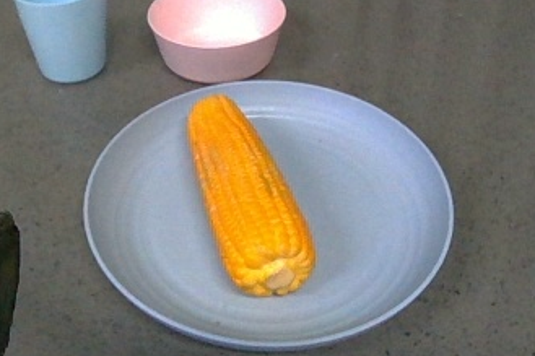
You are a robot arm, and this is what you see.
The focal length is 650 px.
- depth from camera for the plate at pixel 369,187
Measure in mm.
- 437 mm
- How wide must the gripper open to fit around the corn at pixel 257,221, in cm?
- 4.9 cm
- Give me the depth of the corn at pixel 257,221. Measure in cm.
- 35.4 cm
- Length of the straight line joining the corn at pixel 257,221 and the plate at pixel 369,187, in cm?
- 11.4 cm
